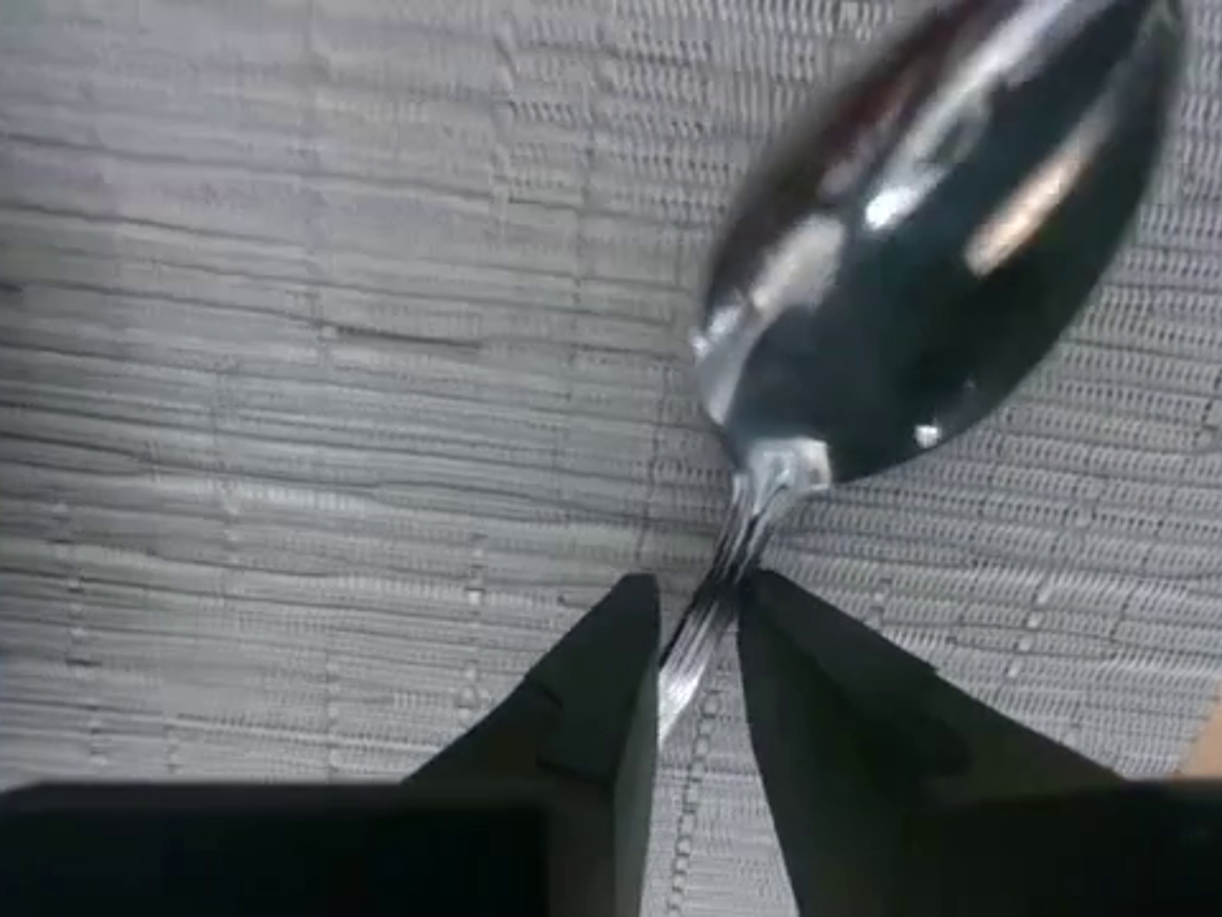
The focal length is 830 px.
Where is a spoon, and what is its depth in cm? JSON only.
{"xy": [933, 243], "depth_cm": 9.1}
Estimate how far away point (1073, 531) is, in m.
0.112
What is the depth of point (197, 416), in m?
0.105
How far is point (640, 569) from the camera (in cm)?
11.5
